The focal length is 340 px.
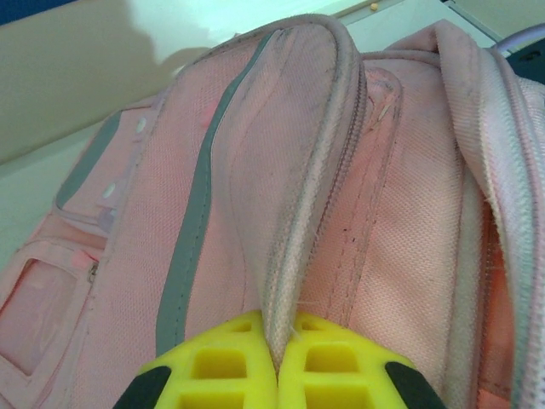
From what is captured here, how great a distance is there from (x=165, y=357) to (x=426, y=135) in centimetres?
9.4

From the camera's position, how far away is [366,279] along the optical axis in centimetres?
9.3

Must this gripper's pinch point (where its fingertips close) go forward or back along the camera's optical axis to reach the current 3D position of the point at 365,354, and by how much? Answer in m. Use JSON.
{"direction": "back", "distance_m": 0.027}

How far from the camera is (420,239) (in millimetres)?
92

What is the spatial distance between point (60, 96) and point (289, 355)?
441 millimetres

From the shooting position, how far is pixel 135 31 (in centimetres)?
38.1

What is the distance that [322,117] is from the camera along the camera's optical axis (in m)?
0.09

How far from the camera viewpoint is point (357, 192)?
0.332 ft

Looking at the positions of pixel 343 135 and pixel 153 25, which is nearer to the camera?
pixel 343 135

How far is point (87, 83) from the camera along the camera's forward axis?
397 mm

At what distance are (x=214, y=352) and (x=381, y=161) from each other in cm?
7.2

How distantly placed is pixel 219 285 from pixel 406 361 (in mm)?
66

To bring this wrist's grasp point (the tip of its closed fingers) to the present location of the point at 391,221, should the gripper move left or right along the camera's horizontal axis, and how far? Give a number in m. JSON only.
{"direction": "right", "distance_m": 0.033}

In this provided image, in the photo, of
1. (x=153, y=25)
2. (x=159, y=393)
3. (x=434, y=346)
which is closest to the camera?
(x=159, y=393)

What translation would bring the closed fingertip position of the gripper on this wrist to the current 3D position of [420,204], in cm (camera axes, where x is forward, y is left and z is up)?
(0.2, -4.1, 3.5)

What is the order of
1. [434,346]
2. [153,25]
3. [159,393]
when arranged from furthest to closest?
1. [153,25]
2. [434,346]
3. [159,393]

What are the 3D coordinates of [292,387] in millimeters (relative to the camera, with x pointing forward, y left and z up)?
(57, -3, -31)

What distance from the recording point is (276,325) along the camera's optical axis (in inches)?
3.04

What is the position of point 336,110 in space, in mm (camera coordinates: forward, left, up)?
(88, -17, 25)

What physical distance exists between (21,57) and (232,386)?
1.368 ft

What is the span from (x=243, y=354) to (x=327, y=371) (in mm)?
18

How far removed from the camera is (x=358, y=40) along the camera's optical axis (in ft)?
1.64

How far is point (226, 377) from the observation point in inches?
2.80

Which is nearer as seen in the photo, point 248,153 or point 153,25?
point 248,153

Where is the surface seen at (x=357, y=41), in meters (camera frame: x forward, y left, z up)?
(0.498, -0.126, 0.243)

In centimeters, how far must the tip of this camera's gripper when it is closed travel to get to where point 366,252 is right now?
3.3

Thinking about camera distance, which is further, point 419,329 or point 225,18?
point 225,18
